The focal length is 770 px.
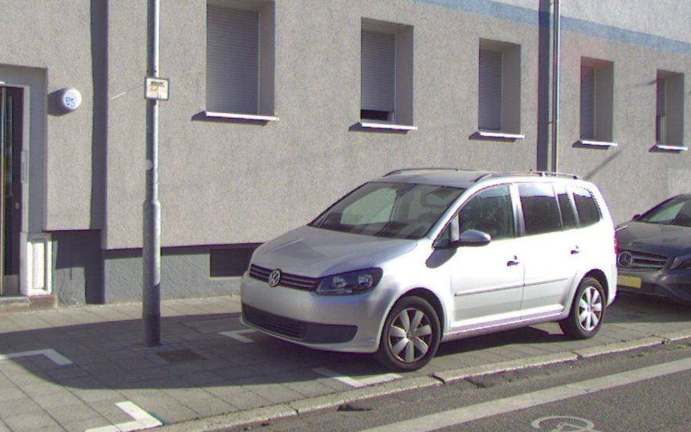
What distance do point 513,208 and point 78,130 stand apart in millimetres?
4634

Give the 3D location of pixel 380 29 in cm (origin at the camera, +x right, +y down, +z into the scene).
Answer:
(50, -267, 1160)

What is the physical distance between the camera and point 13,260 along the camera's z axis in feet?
26.6

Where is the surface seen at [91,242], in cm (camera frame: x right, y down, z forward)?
(-290, 30, 849)

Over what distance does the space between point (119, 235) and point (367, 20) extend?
5.01 m

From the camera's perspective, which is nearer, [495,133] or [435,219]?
[435,219]

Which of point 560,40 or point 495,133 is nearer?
point 495,133

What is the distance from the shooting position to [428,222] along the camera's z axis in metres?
7.06

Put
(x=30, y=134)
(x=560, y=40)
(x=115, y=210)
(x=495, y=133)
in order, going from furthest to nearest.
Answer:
(x=560, y=40), (x=495, y=133), (x=115, y=210), (x=30, y=134)

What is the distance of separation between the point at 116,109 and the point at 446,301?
13.9ft

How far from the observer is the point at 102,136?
840 cm

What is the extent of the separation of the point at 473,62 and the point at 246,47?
13.2ft

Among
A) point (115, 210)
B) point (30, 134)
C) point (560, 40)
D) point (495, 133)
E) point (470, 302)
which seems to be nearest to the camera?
point (470, 302)

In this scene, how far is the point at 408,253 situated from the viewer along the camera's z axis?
6530 mm

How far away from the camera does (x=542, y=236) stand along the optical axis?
7.70 m

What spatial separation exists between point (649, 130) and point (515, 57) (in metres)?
3.90

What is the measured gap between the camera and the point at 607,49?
48.3 ft

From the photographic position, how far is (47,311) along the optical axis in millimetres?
7852

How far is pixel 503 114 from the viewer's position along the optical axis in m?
13.5

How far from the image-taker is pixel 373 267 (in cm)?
637

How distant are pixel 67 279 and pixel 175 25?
3.12 m

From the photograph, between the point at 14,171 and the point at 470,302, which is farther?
the point at 14,171

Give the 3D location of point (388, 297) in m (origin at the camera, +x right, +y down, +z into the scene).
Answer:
(0.32, 0.62, 6.34)
